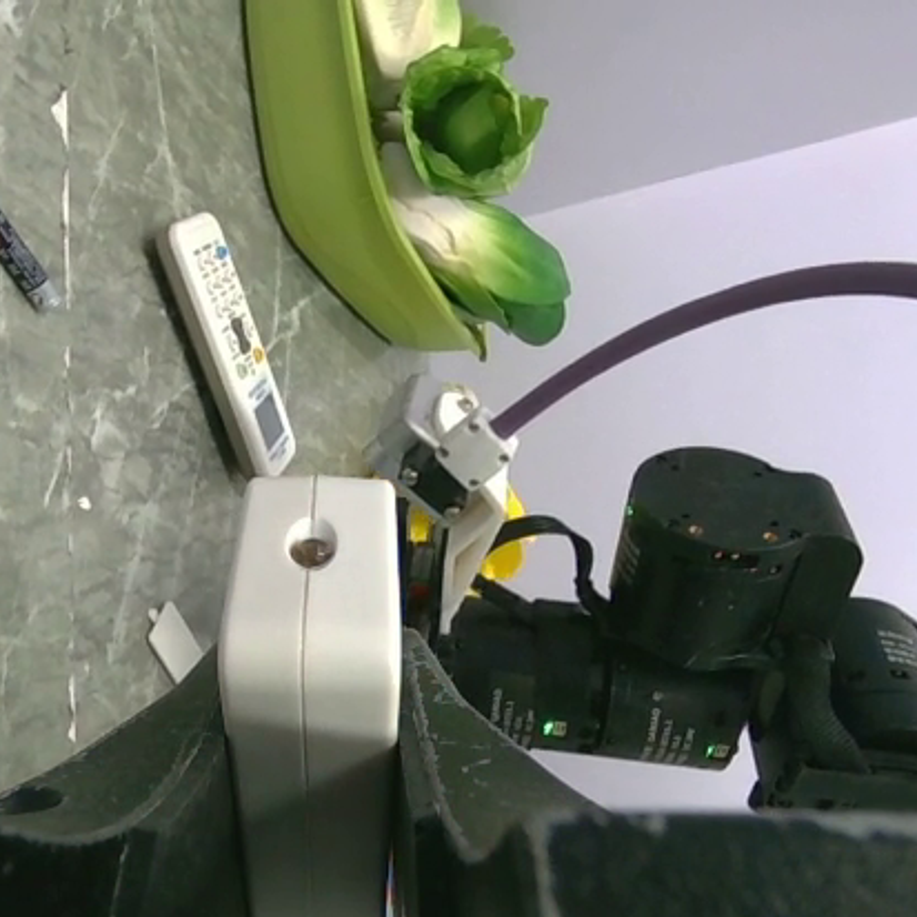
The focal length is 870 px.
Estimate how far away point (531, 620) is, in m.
0.332
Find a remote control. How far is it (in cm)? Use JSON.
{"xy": [196, 254], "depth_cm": 39.9}
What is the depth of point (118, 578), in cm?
34.0
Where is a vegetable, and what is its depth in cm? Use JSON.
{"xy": [491, 265], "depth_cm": 62.5}
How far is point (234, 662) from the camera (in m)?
0.090
